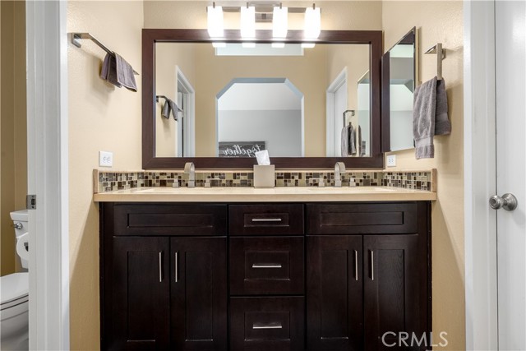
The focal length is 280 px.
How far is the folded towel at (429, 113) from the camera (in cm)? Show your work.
Edge pixels: (432, 78), (432, 158)
Real size ≈ 37.3 cm
Apparent size = 158 - 78 = 80 px
Distance = focal length * real size / apparent size = 280 * 37.3 / 80 = 130.6 cm
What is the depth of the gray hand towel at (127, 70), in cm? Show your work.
Edge pixels: (115, 53), (136, 91)
Real size ≈ 23.9 cm
Apparent size = sqrt((136 - 115)^2 + (91 - 53)^2) = 43 px
Distance = focal length * real size / apparent size = 280 * 23.9 / 43 = 155.6 cm
